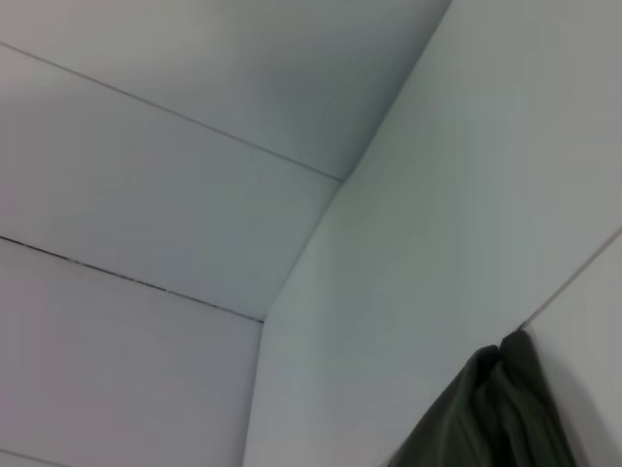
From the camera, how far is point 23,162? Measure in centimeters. It's 104.8 centimeters away.
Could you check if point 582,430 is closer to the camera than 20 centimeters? no
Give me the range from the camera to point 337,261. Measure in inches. 36.9 inches.
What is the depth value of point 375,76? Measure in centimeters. 93.7 centimeters from the camera.
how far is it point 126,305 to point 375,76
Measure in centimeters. Roughly 63.3 centimeters in a straight line.
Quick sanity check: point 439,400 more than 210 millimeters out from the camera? yes
